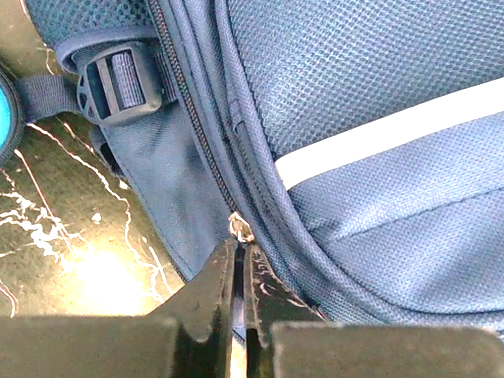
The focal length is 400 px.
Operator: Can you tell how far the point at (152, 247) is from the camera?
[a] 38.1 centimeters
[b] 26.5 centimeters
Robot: [b] 26.5 centimeters
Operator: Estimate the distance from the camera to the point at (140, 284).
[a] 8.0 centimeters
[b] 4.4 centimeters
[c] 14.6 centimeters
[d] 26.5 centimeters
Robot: [d] 26.5 centimeters
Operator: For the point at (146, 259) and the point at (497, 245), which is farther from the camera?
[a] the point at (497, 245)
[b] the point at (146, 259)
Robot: [b] the point at (146, 259)
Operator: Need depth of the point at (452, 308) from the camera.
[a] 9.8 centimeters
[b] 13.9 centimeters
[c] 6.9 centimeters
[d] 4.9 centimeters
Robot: [b] 13.9 centimeters
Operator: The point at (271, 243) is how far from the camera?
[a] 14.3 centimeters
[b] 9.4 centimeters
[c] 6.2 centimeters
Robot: [a] 14.3 centimeters
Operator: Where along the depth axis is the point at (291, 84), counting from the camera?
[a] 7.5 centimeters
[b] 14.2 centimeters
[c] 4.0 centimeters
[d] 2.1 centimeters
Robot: [b] 14.2 centimeters
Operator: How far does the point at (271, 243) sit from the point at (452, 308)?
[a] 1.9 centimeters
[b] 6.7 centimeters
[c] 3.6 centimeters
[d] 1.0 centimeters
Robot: [b] 6.7 centimeters
